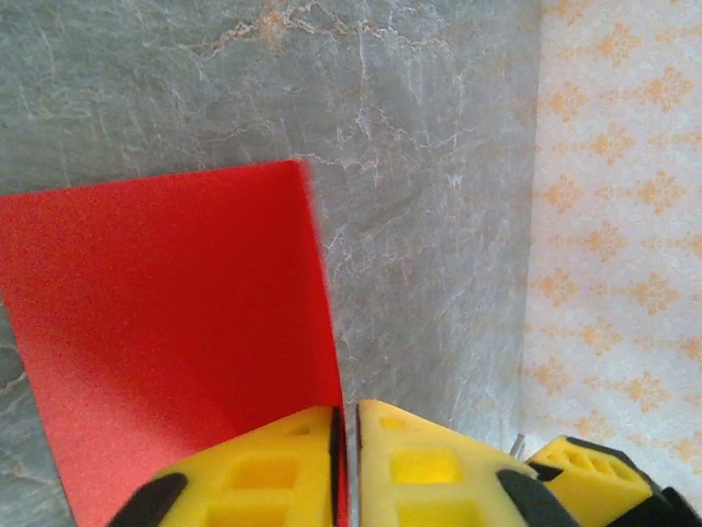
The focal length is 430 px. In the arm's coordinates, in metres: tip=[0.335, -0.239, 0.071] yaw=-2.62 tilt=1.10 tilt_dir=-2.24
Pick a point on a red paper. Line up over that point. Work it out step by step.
Red paper: pixel (165, 296)
Where the gripper would land: (188, 381)
Gap right in the picture ≈ -0.005 m
Gap up in the picture ≈ 0.025 m
Picture right, in the arm's axes = (cos(yaw), sin(yaw)) = (cos(-2.62), sin(-2.62)) = (-0.867, -0.498)
Picture up, in the arm's axes = (-sin(yaw), cos(yaw)) = (0.498, -0.867)
Move = gap right × picture right + gap up × picture up = -0.005 × (-0.867, -0.498) + 0.025 × (0.498, -0.867) = (0.017, -0.019) m
Goal = tip + move = (0.335, -0.239) + (0.017, -0.019) = (0.352, -0.258) m
Distance to move = √(0.017² + (-0.019)²) = 0.025 m
Lined up already (within 0.02 m)? 0.025 ≥ 0.02, so no
